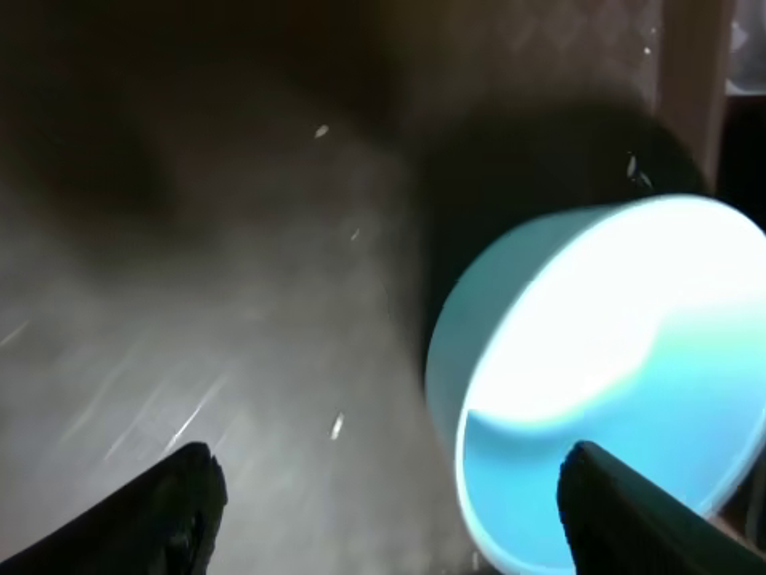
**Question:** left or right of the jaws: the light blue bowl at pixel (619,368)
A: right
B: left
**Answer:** A

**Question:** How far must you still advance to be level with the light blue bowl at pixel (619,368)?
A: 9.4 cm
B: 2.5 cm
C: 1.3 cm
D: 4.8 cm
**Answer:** A

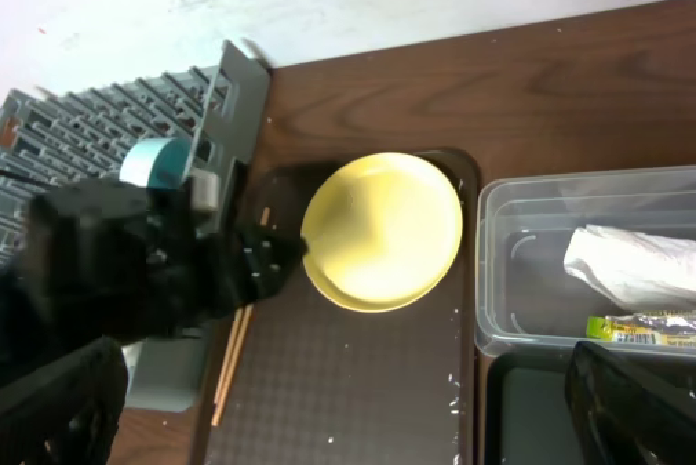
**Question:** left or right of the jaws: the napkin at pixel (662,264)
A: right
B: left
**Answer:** A

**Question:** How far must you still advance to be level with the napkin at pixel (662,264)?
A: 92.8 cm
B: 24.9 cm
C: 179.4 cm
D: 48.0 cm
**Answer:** B

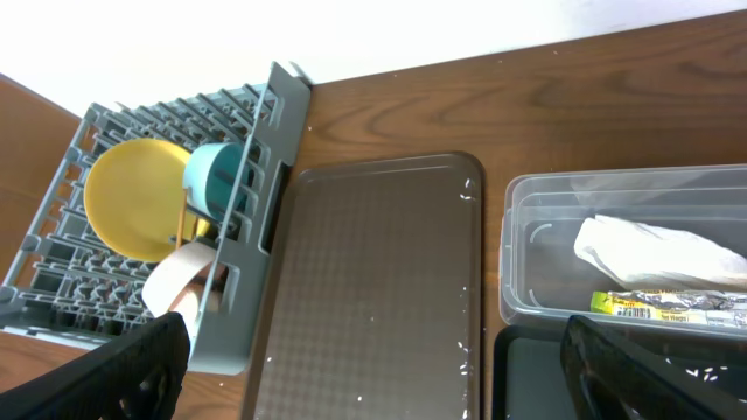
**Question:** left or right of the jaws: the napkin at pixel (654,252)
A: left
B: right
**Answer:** B

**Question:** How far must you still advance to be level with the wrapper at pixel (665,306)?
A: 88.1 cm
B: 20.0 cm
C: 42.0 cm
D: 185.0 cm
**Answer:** B

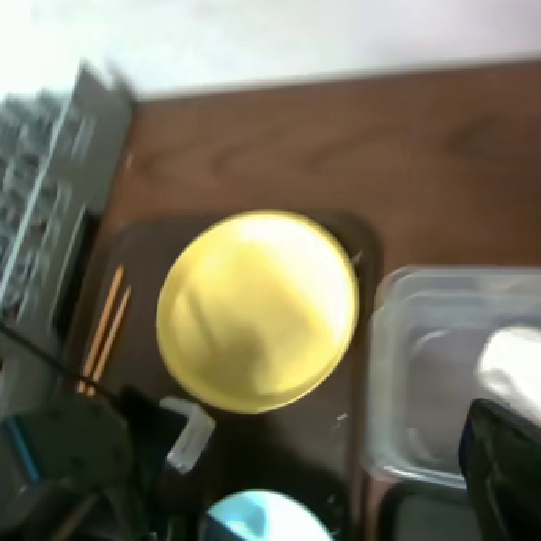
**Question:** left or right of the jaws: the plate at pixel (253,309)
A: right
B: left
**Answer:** A

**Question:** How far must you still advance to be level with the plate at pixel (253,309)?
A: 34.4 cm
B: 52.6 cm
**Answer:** A

